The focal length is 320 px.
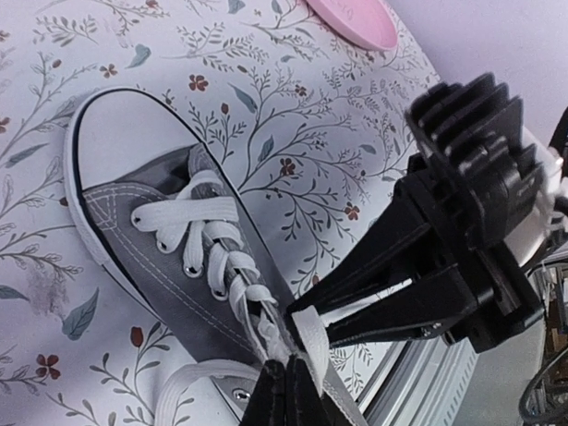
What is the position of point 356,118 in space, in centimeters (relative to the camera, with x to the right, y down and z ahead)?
(7.8, -10.1, 32.2)

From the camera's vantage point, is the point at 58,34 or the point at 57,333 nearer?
the point at 57,333

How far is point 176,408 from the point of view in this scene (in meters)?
0.149

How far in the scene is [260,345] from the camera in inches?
4.59

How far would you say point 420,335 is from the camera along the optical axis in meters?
0.150

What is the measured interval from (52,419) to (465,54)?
2.581 feet

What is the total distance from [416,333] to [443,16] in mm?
647

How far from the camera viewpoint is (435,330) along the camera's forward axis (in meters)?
0.141

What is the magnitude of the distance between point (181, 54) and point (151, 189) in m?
0.144

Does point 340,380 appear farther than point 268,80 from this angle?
No

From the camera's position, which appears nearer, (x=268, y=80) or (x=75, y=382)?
(x=75, y=382)

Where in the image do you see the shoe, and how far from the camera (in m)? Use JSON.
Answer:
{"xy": [167, 235], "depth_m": 0.125}

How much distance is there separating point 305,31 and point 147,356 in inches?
13.64

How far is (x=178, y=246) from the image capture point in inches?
5.13

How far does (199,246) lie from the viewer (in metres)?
0.130

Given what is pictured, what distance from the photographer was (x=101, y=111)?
131mm

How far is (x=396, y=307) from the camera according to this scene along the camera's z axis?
4.76 inches

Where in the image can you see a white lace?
[310,338]

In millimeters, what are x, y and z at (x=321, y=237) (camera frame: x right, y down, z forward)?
(30, 20, 246)
